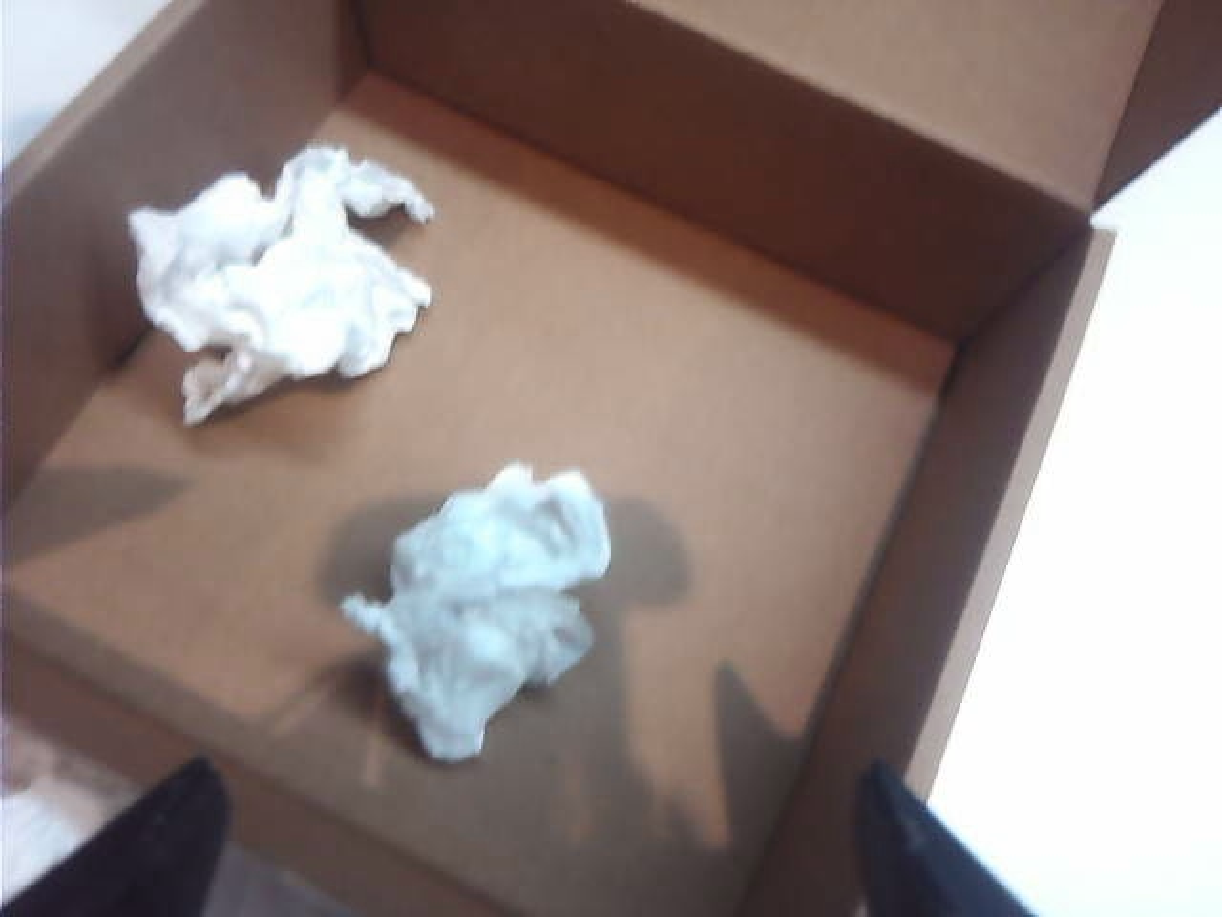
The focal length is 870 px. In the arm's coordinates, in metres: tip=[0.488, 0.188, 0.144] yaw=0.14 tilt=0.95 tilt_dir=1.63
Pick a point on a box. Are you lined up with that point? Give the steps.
Box: pixel (760, 258)
Going straight down, the gripper lands at: (527, 807)
Offset right in the picture: about 0.057 m
Offset up in the picture: about 0.144 m
Picture right, in the arm's axes = (cos(yaw), sin(yaw)) = (cos(0.14), sin(0.14)) = (0.990, 0.140)
Picture up, in the arm's axes = (-sin(yaw), cos(yaw)) = (-0.140, 0.990)
Move = offset right * picture right + offset up * picture up = 0.057 * (0.990, 0.140) + 0.144 * (-0.140, 0.990) = (0.036, 0.151) m
New position = tip + move = (0.488, 0.188) + (0.036, 0.151) = (0.524, 0.339) m
Distance to move = sqrt(0.036^2 + 0.151^2) = 0.155 m
Lined up (within 0.02 m)? 0.155 >= 0.02, so no
